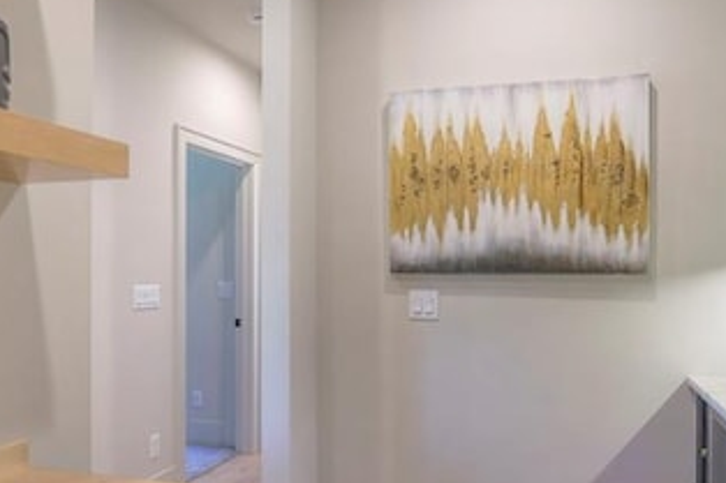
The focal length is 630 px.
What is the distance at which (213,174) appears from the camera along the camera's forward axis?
4.53m

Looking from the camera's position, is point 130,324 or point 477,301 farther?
point 130,324

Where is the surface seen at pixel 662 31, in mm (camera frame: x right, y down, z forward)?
(1111, -774, 2320)

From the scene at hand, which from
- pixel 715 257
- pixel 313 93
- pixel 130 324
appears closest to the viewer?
pixel 715 257

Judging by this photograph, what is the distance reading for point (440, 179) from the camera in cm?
249

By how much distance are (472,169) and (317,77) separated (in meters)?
0.79

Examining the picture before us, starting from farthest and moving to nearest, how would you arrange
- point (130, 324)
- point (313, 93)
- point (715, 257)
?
1. point (130, 324)
2. point (313, 93)
3. point (715, 257)

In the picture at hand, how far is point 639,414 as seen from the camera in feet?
7.43

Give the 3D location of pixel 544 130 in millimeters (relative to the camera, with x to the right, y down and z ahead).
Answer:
(692, -417, 2375)

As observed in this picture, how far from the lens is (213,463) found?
409cm

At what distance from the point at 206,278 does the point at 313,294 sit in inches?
83.1

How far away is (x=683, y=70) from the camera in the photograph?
2.29 meters

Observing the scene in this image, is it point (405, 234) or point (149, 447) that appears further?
point (149, 447)

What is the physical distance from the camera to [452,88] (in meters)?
2.52

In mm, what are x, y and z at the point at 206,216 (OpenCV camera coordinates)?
(-1117, -174, 4564)

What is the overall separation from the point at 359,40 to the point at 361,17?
3.8 inches

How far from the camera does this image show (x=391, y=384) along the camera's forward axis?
2.55 metres

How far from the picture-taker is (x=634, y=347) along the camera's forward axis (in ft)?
7.50

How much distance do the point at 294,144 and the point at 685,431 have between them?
1.81 metres

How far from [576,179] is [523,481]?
1.18 meters

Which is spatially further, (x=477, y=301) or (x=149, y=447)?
(x=149, y=447)

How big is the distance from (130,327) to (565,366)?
6.99 feet

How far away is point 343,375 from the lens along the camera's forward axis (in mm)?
2613
